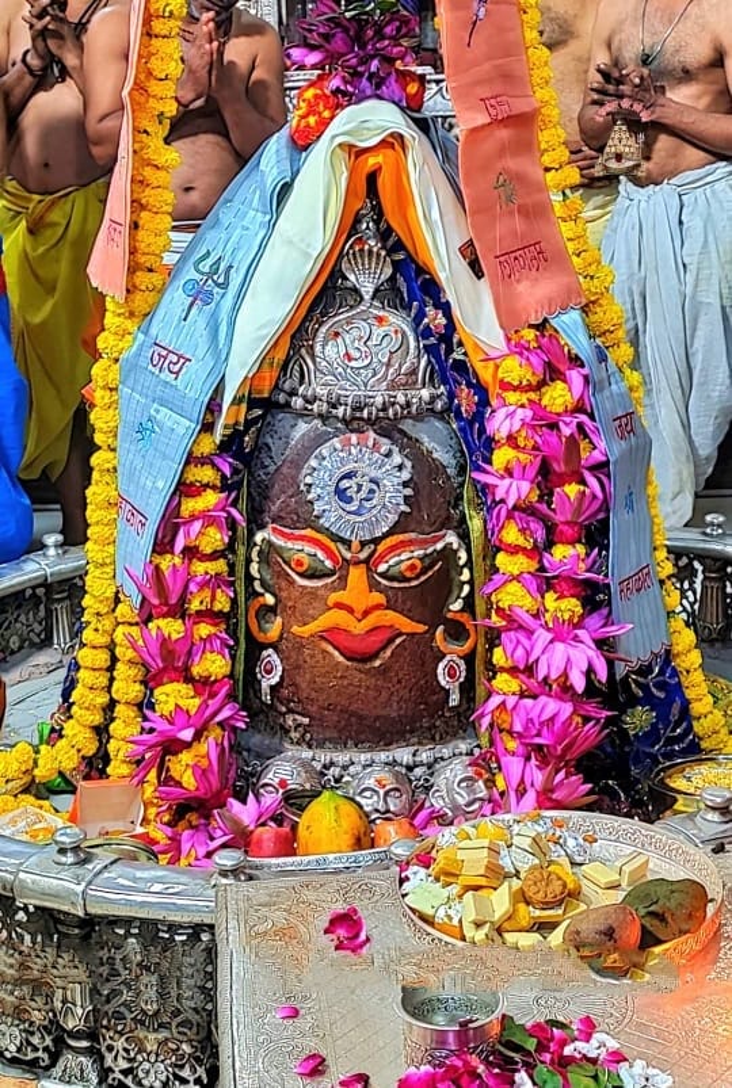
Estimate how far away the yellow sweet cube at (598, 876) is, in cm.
281.2
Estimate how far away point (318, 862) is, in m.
3.131
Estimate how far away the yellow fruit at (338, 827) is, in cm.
341.4
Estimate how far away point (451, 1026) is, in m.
2.199
